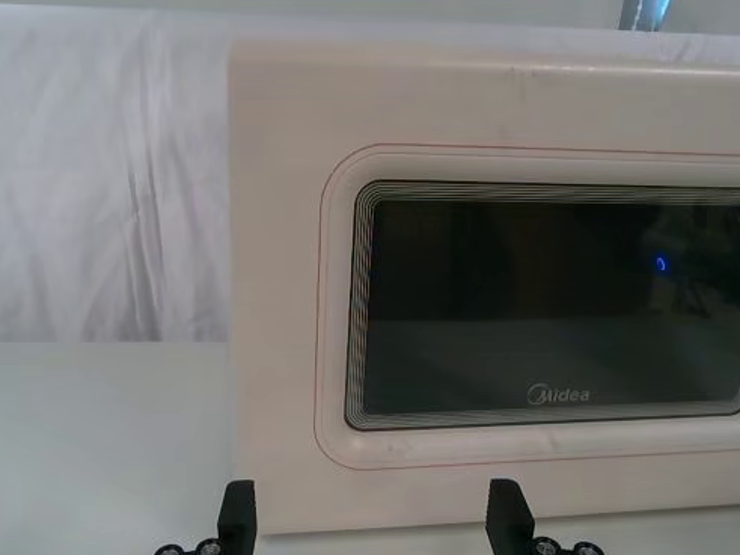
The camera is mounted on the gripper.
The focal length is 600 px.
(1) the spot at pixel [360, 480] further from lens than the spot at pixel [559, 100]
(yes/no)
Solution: yes
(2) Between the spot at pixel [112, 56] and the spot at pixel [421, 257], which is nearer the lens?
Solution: the spot at pixel [421, 257]
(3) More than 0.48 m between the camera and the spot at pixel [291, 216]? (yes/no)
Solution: no
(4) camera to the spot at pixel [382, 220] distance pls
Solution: about 0.262 m
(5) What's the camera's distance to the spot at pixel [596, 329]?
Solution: about 0.306 m
